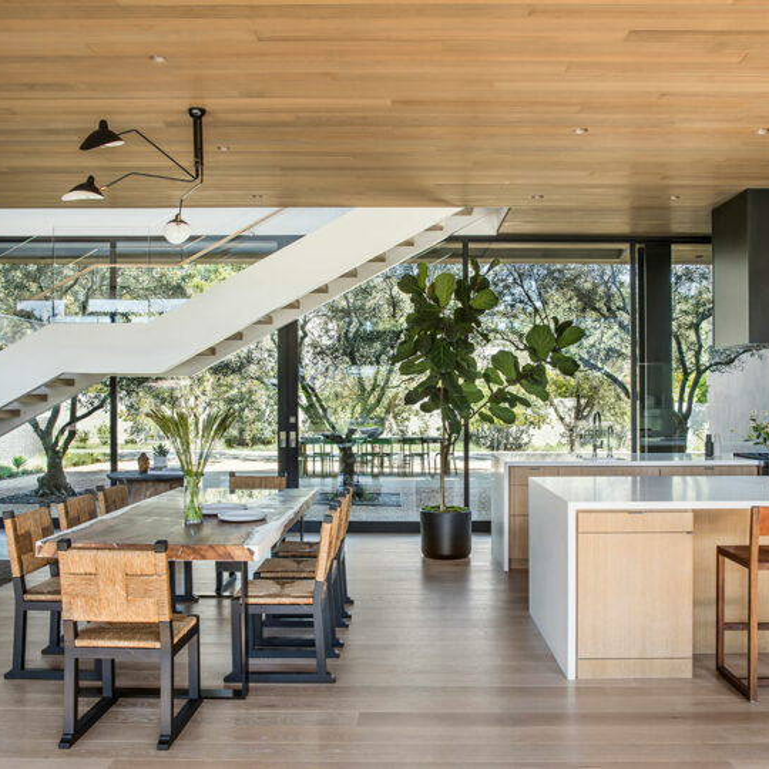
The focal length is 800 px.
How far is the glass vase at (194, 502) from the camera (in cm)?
421.1
